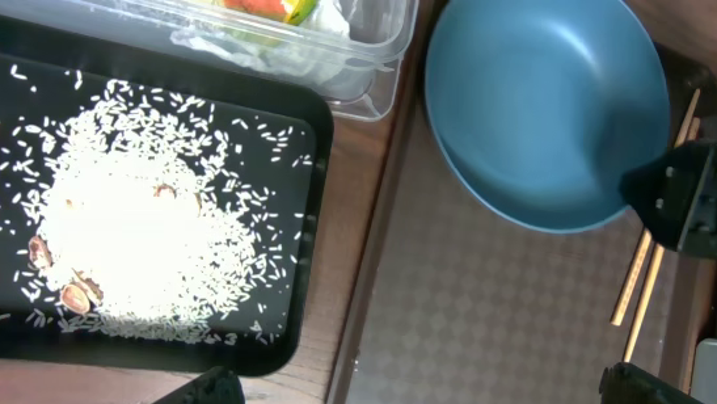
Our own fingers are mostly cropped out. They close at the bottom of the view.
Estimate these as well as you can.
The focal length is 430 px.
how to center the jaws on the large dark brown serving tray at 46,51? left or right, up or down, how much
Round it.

23 cm to the left, then 6 cm up

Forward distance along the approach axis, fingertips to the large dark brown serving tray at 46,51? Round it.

22 cm

